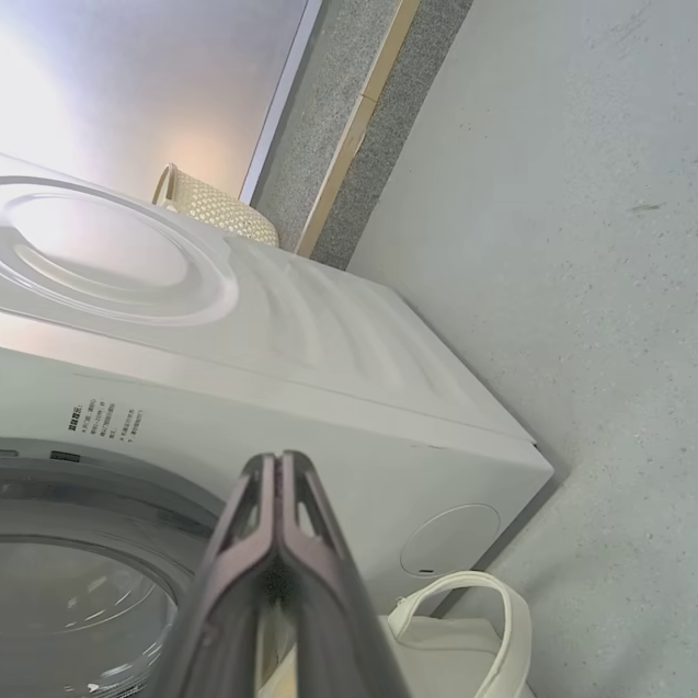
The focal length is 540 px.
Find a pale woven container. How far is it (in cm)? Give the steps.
Position in the image: (218, 202)
Edges: (158, 182), (273, 225)
Span in pixels = sqrt((273 - 158)^2 + (225 - 182)^2) = 123 px
Physical span: about 24.1 cm
Distance = focal length * physical span / span in pixels = 540 * 24.1 / 123 = 105.8 cm
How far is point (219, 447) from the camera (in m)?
0.439
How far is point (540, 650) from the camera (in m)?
0.546
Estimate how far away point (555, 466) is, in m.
0.585
